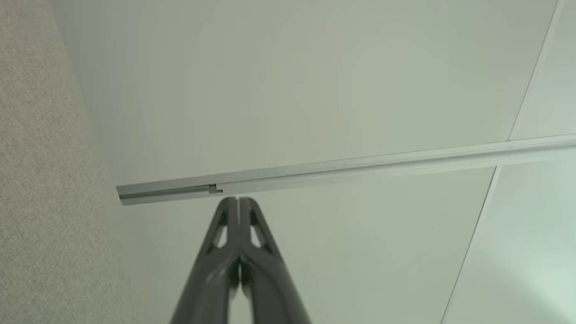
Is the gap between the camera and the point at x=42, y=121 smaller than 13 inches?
Yes
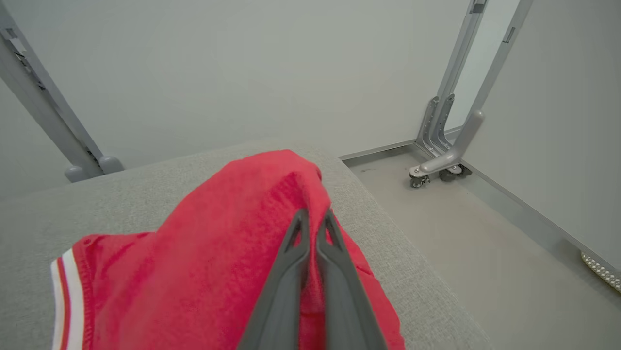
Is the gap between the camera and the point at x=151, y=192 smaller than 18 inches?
Yes
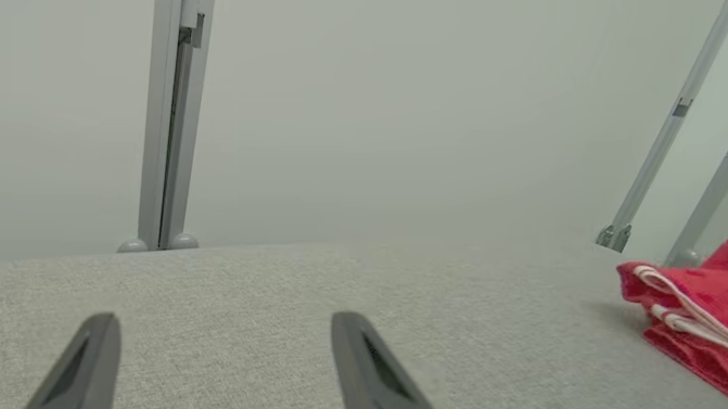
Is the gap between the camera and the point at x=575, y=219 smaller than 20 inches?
No
